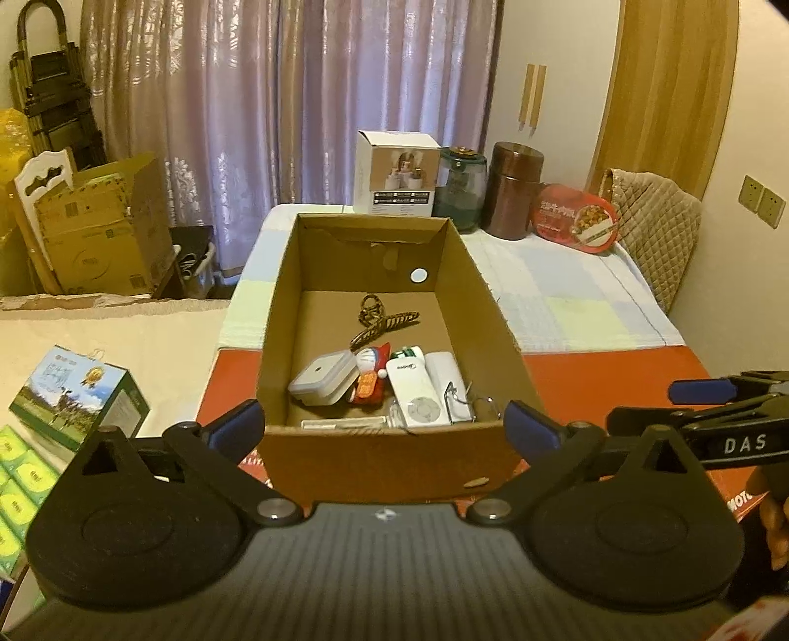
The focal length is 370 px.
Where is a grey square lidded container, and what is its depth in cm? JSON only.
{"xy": [323, 377], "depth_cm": 35.3}
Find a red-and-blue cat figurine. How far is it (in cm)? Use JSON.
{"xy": [371, 371], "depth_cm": 38.7}
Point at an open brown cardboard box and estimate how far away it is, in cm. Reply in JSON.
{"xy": [395, 459], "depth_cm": 24.9}
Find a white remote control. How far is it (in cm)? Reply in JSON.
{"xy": [413, 395], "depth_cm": 35.9}
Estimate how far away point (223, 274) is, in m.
1.754
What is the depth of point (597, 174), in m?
0.766
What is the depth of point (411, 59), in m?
1.234
